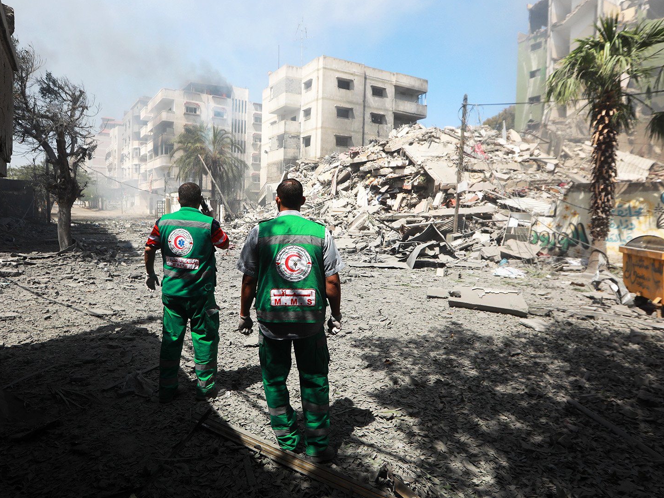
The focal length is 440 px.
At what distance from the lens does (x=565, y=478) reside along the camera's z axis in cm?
270

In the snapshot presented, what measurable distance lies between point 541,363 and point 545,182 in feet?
58.5

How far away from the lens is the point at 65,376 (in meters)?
3.87

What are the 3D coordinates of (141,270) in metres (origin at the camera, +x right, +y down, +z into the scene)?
(-4.89, 0.56, 10.96)

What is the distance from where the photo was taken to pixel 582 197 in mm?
14041

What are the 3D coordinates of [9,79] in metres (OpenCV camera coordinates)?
(-3.11, -1.64, 4.07)

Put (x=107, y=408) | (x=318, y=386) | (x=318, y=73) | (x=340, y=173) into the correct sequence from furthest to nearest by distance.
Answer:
(x=318, y=73)
(x=340, y=173)
(x=107, y=408)
(x=318, y=386)

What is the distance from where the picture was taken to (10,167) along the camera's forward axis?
42683mm

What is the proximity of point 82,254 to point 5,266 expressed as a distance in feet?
8.41

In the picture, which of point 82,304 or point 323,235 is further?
point 82,304

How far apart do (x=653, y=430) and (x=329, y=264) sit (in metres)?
2.71

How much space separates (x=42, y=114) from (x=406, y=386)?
44.2 feet

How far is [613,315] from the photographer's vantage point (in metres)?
6.76

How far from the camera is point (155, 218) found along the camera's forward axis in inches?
1408

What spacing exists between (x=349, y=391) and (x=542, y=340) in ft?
9.69

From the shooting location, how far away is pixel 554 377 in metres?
4.32

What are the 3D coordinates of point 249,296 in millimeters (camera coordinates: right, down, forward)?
(-552, 317, 2881)

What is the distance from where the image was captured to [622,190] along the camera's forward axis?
13.0 m

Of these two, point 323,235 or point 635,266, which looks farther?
point 635,266

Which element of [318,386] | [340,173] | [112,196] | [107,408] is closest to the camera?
[318,386]

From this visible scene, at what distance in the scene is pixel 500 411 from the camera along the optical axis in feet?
11.7

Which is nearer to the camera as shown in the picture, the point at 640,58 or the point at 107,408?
the point at 107,408

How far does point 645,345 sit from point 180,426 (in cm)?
526
